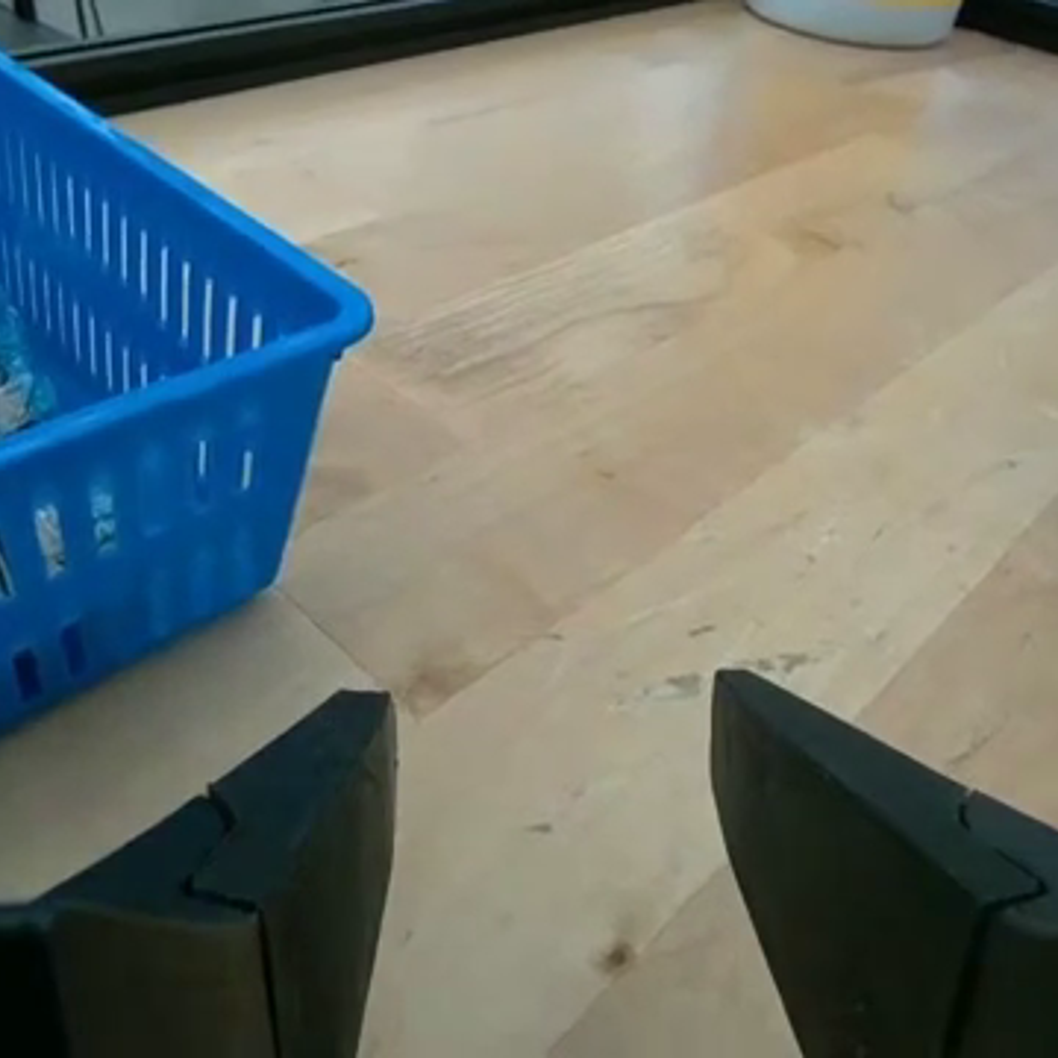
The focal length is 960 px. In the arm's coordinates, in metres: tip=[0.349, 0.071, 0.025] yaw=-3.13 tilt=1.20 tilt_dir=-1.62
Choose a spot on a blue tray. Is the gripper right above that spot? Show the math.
Blue tray: pixel (204, 324)
Spot straight below the gripper: (502, 856)
Offset right in the image ≈ -0.054 m
Offset up in the image ≈ 0.078 m
Image right, in the arm's axes = (cos(yaw), sin(yaw)) = (cos(-3.13), sin(-3.13)) = (-1.000, -0.012)
Image up, in the arm's axes = (-sin(yaw), cos(yaw)) = (0.012, -1.000)
Move = offset right × image right + offset up × image up = -0.054 × (-1.000, -0.012) + 0.078 × (0.012, -1.000) = (0.055, -0.077) m
New position = tip + move = (0.349, 0.071) + (0.055, -0.077) = (0.404, -0.006) m
Length of the move = √(0.055² + (-0.077)²) = 0.095 m
Lined up (within 0.02 m)? 0.095 ≥ 0.02, so no
